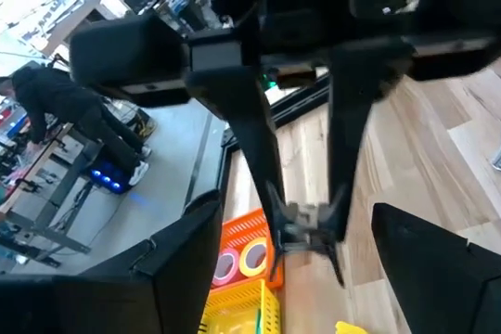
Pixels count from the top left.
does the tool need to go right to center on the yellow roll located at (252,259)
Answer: No.
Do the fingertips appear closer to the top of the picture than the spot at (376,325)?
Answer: Yes.
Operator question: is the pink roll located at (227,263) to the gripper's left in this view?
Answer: Yes.
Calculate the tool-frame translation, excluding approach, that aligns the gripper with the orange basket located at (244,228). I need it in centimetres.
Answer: left by 5.6 / down by 19.8
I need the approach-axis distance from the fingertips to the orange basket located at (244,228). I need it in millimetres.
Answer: 325
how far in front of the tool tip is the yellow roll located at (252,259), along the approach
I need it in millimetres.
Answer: 280
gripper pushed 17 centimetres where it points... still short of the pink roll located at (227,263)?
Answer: Yes.
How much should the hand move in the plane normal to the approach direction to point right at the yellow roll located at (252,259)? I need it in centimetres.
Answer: left by 4.0 / down by 22.4
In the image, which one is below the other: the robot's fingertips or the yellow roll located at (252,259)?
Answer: The yellow roll located at (252,259).
